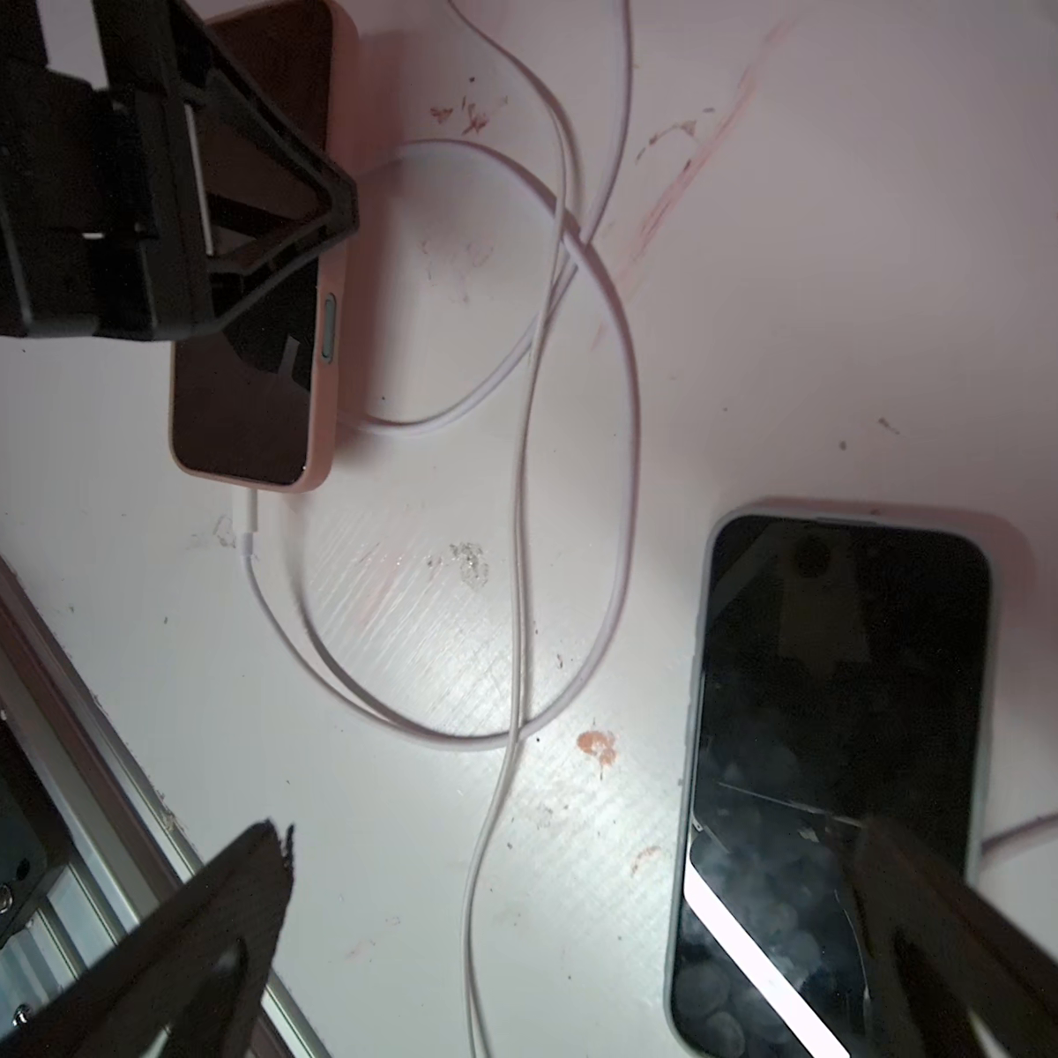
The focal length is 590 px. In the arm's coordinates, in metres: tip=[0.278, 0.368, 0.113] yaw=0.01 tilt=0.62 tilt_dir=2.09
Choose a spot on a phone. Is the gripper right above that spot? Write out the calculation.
Phone: pixel (845, 611)
Where the gripper would land: (663, 712)
Error right in the image ≈ 0.051 m
Error up in the image ≈ 0.032 m
Image right, in the arm's axes = (cos(yaw), sin(yaw)) = (cos(0.01), sin(0.01)) = (1.000, 0.010)
Image up, in the arm's axes = (-sin(yaw), cos(yaw)) = (-0.010, 1.000)
Move = error right × image right + error up × image up = 0.051 × (1.000, 0.010) + 0.032 × (-0.010, 1.000) = (0.051, 0.033) m
New position = tip + move = (0.278, 0.368) + (0.051, 0.033) = (0.329, 0.401) m
Length of the move = √(0.051² + 0.033²) = 0.061 m
Lined up (within 0.02 m)? 0.061 ≥ 0.02, so no
